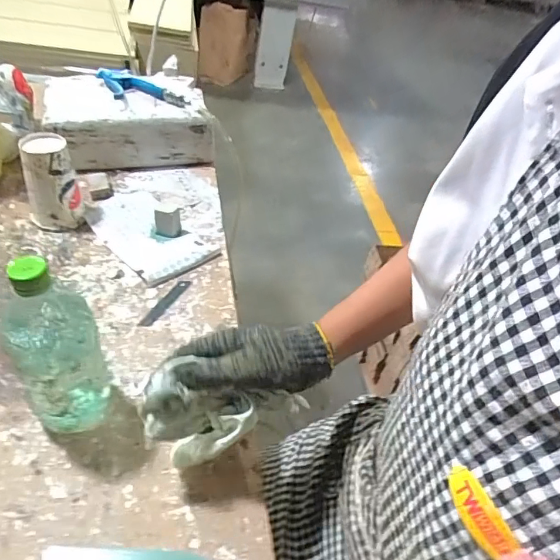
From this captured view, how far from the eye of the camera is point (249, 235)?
89.36 inches

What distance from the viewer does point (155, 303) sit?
25.59 inches

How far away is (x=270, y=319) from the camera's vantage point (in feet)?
6.123

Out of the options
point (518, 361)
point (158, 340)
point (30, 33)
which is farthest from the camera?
point (30, 33)

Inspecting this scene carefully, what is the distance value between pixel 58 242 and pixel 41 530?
1.420 feet

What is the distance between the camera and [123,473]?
1.572 feet

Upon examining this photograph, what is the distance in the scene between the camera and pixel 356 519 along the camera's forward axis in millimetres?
411

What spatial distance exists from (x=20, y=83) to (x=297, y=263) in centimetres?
146.0

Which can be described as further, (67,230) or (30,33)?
(30,33)

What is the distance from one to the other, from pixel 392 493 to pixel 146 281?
1.530 feet

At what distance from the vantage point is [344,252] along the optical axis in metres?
2.318

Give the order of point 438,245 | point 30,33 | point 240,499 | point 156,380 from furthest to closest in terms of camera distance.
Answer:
point 30,33, point 240,499, point 156,380, point 438,245

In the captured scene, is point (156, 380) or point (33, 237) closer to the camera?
point (156, 380)

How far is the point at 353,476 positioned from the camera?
1.467ft

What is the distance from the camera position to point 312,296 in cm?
193.2

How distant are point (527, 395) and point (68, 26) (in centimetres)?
219.2

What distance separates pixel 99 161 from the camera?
89.3 cm

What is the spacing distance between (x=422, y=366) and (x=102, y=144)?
0.779 metres

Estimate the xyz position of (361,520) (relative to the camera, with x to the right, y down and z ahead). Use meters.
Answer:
(0.070, 0.206, 0.403)

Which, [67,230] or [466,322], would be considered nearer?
[466,322]

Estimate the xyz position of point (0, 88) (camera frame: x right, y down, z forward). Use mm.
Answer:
(-506, -346, 852)

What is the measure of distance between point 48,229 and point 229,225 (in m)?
1.523

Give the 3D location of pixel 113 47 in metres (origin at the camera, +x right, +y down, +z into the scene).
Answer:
(-0.680, -0.948, 1.924)
